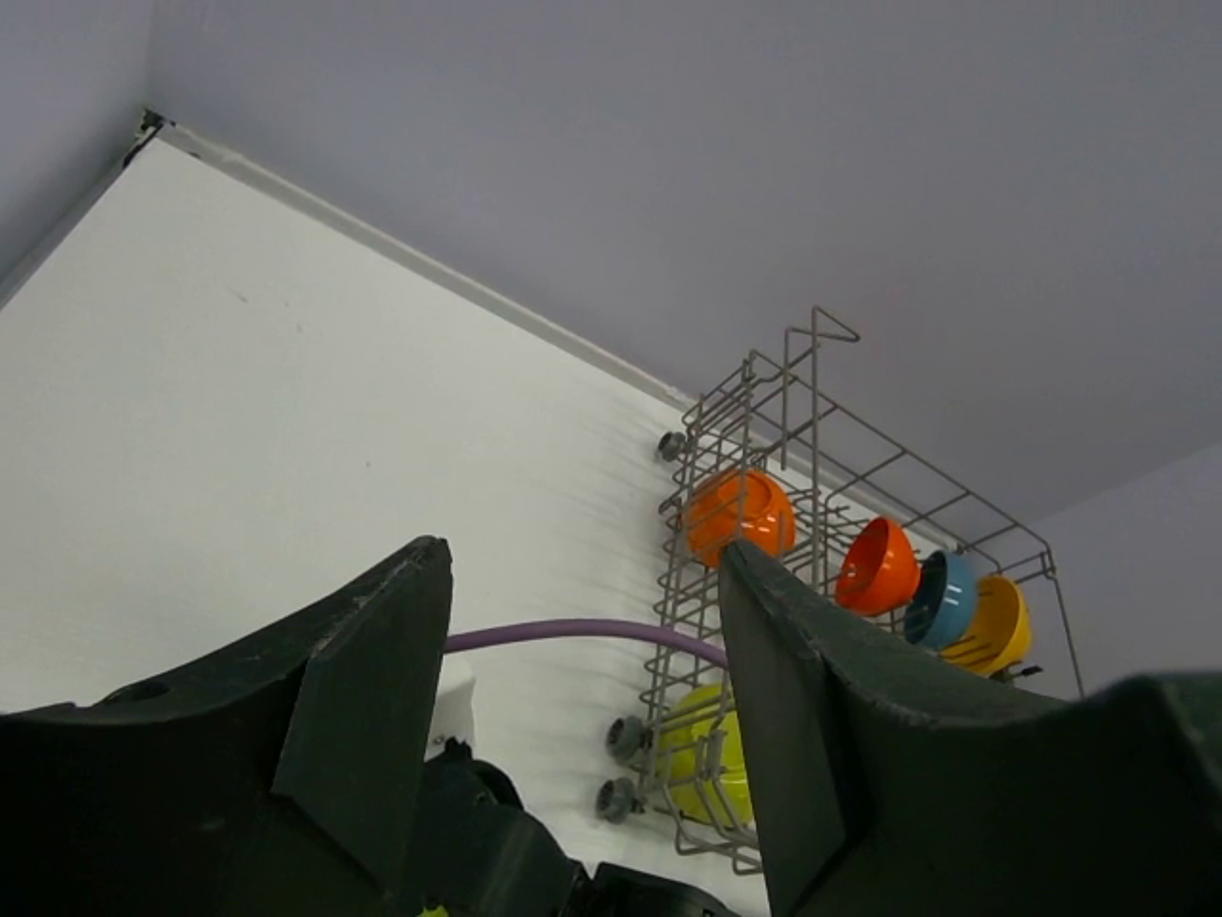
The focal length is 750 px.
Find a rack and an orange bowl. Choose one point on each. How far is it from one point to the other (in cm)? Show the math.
Rack: at (833, 444), depth ≈ 96.1 cm
Orange bowl: at (881, 574), depth ≈ 53.1 cm
Difference across the image ≈ 14.0 cm
Depth difference = 96.1 − 53.1 = 43.0 cm
Distance = √(difference across the image² + depth difference²) = √(14.0² + 43.0²) = 45.2 cm
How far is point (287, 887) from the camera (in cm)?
7.8
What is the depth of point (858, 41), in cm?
58.3
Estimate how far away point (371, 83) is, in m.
0.655
